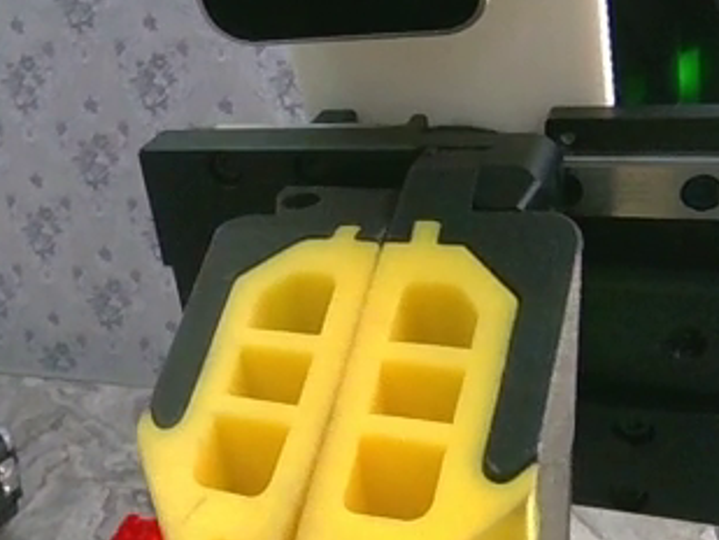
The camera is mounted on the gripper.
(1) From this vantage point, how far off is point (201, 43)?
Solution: Roughly 71.2 centimetres.
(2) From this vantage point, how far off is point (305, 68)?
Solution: Roughly 16.0 centimetres.
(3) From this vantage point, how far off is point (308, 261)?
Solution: Roughly 12.9 centimetres.
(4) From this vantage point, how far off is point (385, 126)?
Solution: Roughly 15.3 centimetres.
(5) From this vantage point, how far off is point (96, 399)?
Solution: Roughly 69.4 centimetres.
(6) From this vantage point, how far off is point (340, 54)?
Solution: Roughly 15.6 centimetres.
